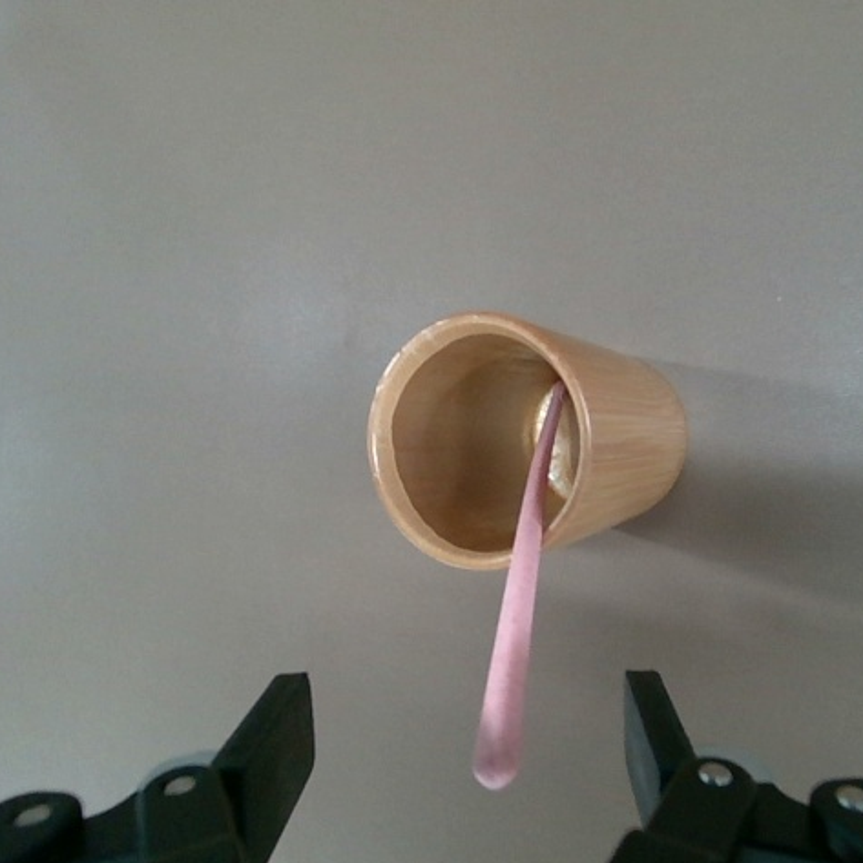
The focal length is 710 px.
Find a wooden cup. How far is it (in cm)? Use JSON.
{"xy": [462, 396], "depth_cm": 28.9}
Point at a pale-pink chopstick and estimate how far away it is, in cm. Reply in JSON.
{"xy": [502, 712], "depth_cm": 15.7}
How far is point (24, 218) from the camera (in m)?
0.549
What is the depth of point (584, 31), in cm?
34.0
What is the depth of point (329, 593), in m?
0.415
